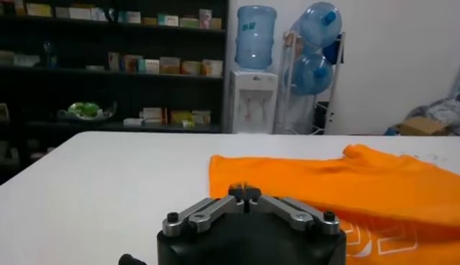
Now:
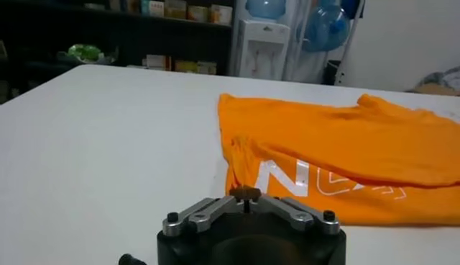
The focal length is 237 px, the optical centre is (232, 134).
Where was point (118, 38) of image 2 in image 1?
[116, 94]
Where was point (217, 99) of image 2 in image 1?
[208, 160]
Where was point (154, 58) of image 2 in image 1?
[151, 111]
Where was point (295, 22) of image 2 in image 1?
[282, 69]
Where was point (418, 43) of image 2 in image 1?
[399, 81]
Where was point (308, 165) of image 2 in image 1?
hidden
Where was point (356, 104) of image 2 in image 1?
[343, 155]
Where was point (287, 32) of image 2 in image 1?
[275, 79]
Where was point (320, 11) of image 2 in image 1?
[304, 60]
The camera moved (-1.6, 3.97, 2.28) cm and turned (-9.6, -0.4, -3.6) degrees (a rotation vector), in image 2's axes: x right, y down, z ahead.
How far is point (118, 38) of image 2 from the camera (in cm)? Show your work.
In image 1: (116, 94)
Lens distortion: small
With the camera's turn undone = (116, 94) rotated by (9.6, 0.4, 3.6) degrees = (117, 44)
Shift in y = 44 − 38 = 6 px, too small to triangulate
Depth by eye ≈ 175.8 cm
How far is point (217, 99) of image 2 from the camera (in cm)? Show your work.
In image 1: (208, 160)
Lens distortion: small
With the camera's turn undone = (208, 160) rotated by (9.6, 0.4, 3.6) degrees = (209, 119)
Shift in y = 119 − 99 = 20 px
Pixels from centre = 119 − 134 = -15 px
Depth = (focal length × move down − pixels from centre × move ahead) / shift = (237 × 3.97 − (-15) × 2.28) / 20 = (940.89 − (-34.2)) / 20 = 975.09 / 20 = 48.8 cm
